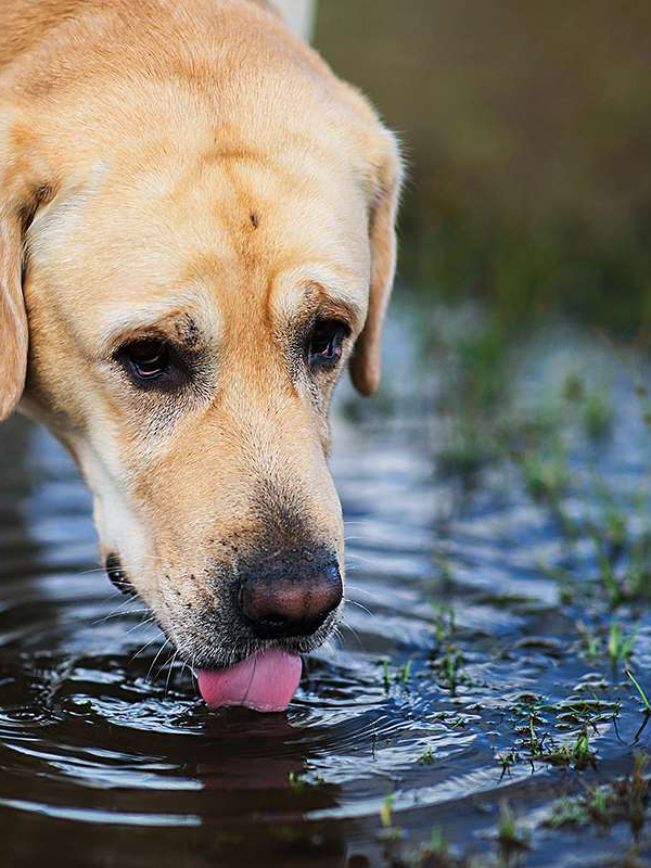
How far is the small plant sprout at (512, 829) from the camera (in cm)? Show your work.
Endpoints: (508, 804), (508, 849)
Real size ≈ 8.2 cm
Size in the image = 849 - 804 = 45 px
Focal length ≈ 1520 px
Distance = focal length · real size / size in the image = 1520 · 8.2 / 45 = 277.0 cm
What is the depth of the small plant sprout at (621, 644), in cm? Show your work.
Endpoints: (615, 623), (615, 664)
Real size ≈ 9.7 cm
Size in the image = 664 - 623 = 41 px
Distance = focal length · real size / size in the image = 1520 · 9.7 / 41 = 359.6 cm
